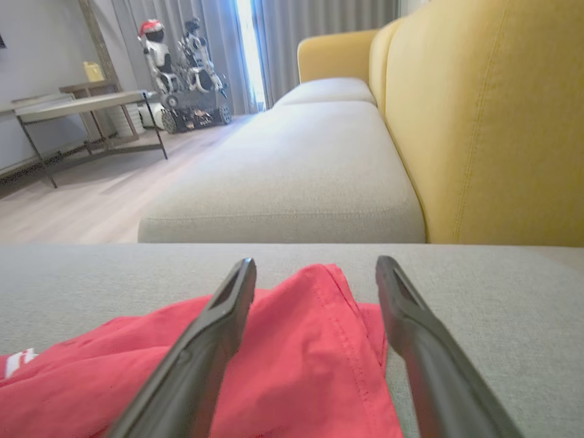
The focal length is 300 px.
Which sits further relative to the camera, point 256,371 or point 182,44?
point 182,44

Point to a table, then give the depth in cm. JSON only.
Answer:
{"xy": [87, 103], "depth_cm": 184.7}

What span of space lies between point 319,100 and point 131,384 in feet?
5.287

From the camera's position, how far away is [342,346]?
17.6 cm

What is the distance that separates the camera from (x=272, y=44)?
11.039 feet

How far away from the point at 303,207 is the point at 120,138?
3131mm

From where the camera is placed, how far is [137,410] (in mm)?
56

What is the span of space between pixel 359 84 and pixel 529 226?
1856 millimetres

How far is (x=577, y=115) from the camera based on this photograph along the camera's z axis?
32.9cm

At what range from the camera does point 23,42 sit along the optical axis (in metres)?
2.476

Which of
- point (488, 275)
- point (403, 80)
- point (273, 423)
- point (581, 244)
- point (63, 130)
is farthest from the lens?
point (63, 130)

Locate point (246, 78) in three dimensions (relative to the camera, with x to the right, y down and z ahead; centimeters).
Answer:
(-51.0, -157.8, 354.0)

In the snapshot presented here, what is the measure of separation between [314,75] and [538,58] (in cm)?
256.2

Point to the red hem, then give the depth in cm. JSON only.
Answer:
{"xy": [317, 340], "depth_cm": 18.0}

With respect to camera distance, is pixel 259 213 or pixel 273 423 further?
pixel 259 213

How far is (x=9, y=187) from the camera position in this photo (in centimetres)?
221.3

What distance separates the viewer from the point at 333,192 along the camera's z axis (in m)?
0.548

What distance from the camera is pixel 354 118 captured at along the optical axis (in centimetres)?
105.7

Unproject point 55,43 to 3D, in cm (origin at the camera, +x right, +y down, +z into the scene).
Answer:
(-204.0, -151.7, 273.8)
